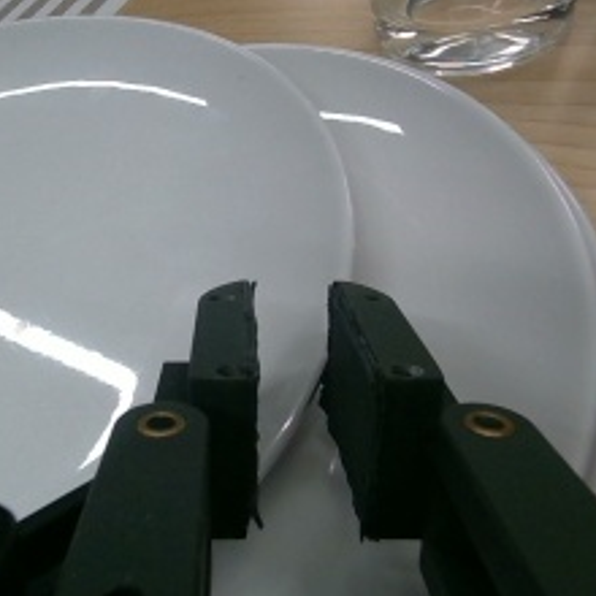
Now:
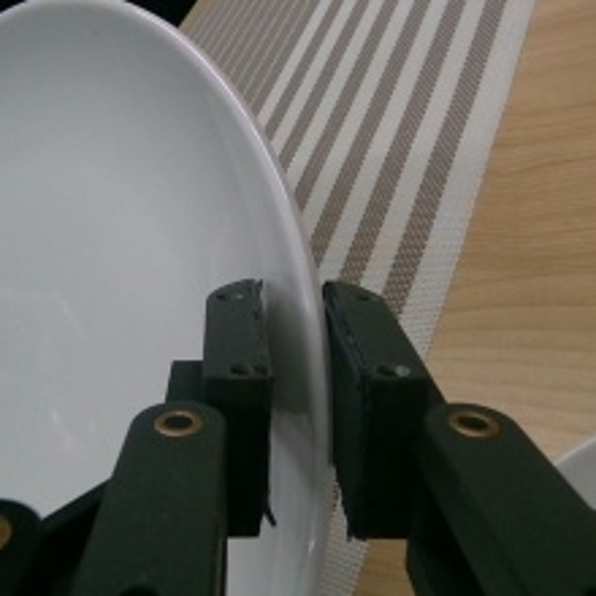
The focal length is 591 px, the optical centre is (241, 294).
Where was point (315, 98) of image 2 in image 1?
out of view
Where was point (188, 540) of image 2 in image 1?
on the gripper
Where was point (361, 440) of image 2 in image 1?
on the gripper
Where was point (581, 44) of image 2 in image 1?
out of view
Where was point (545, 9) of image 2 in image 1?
out of view
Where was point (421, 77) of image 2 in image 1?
out of view
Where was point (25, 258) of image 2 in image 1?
out of view
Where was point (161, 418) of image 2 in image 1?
on the gripper
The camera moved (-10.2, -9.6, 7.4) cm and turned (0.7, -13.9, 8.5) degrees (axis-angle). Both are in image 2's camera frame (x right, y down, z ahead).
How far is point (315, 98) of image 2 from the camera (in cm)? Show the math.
Same point in image 1: out of view, so can't triangulate
Depth by eye ~ 33.8 cm
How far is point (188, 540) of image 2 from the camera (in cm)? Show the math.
Same point in image 1: it moves with the camera, so can't triangulate
Depth by eye ~ 5.2 cm
